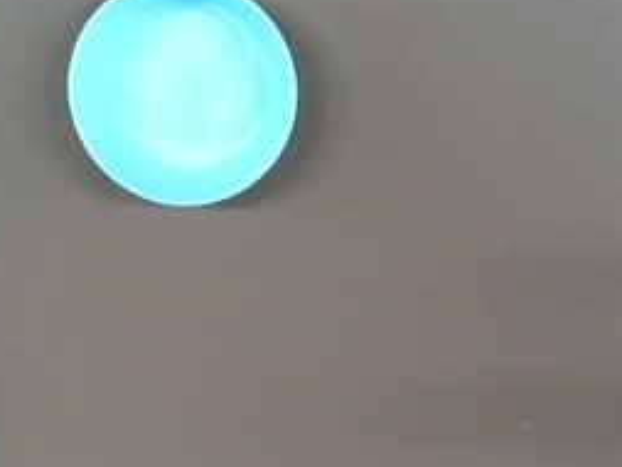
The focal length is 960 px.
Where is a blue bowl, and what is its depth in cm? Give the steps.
Location: (180, 70)
Endpoints: (70, 89), (296, 89)
Size in the image = 296 - 70 = 226 px
True size ≈ 11.9 cm
Distance from the camera = focal length × true size / size in the image = 960 × 11.9 / 226 = 50.5 cm
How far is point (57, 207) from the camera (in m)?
0.56
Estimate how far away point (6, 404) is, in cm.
58.9
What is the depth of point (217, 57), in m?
0.53
